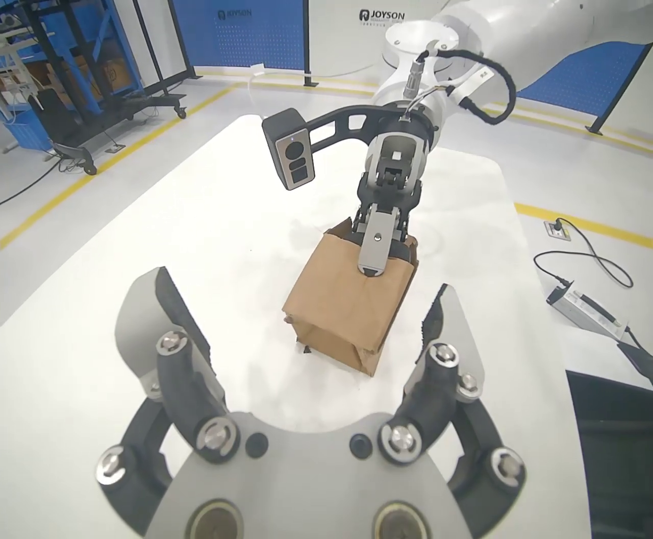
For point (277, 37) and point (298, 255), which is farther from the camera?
point (277, 37)

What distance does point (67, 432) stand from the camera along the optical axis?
0.611ft

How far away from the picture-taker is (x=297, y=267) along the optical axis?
12.03 inches

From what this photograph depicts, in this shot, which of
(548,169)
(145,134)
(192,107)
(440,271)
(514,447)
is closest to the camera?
(514,447)

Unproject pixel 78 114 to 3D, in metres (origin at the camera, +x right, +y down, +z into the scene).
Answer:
(-1.810, -1.240, 1.721)

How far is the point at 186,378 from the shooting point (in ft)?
0.228

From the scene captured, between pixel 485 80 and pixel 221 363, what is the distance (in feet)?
1.060

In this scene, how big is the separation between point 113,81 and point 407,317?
3.214 metres

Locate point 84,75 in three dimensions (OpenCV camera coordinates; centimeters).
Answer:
(-185.9, -162.4, 177.5)

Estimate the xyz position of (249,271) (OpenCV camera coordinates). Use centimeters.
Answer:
(-7.6, -0.4, 30.0)

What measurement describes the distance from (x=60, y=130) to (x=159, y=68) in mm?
1402

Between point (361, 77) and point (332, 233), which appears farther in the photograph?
point (361, 77)

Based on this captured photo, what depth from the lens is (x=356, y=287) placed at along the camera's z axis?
19.5 centimetres

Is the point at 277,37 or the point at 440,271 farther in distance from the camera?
the point at 277,37

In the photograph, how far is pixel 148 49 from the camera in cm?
225.2

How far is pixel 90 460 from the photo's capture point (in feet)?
0.577

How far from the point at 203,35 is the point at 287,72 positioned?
1025 mm

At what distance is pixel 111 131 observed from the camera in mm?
1973

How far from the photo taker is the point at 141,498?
54mm

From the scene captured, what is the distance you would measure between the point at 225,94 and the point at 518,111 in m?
2.993

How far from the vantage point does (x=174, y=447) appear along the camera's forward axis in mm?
186

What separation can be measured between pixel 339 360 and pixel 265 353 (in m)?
0.072

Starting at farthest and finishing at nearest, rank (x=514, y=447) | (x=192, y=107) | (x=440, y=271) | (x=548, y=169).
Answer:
1. (x=192, y=107)
2. (x=548, y=169)
3. (x=440, y=271)
4. (x=514, y=447)
